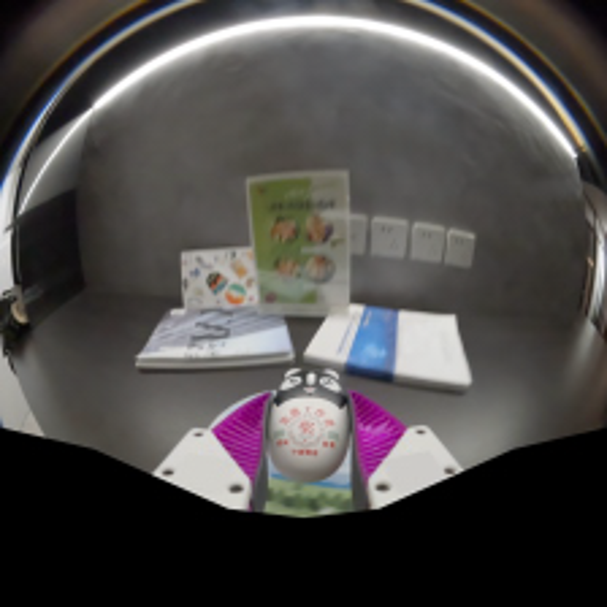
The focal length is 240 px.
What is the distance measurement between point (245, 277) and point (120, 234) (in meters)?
0.50

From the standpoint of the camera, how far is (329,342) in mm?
424

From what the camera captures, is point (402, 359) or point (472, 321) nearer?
point (402, 359)

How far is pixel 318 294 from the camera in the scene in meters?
0.53

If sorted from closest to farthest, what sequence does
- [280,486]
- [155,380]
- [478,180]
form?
[280,486]
[155,380]
[478,180]

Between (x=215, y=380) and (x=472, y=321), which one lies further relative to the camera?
(x=472, y=321)

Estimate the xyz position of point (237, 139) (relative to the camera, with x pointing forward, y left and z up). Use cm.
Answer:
(46.9, 16.6, 40.6)

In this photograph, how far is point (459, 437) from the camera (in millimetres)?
236

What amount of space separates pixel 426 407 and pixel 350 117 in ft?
2.02

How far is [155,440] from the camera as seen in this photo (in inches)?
9.00

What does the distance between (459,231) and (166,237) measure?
804 millimetres

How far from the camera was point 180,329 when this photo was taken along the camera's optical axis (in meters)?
0.47

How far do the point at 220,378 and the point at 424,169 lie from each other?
624 mm

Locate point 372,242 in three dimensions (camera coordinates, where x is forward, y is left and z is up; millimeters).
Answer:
(536, -163, 143)

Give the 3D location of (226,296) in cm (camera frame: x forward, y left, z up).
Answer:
(58.4, 19.8, 1.6)

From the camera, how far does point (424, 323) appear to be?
0.48 m

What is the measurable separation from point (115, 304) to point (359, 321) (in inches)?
30.27

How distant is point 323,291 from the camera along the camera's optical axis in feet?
1.71

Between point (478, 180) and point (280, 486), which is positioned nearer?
point (280, 486)

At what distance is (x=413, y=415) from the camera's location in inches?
11.44

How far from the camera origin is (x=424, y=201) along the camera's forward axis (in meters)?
0.48

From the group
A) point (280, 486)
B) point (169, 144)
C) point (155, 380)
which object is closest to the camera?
point (280, 486)

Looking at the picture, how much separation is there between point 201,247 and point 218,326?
0.24m
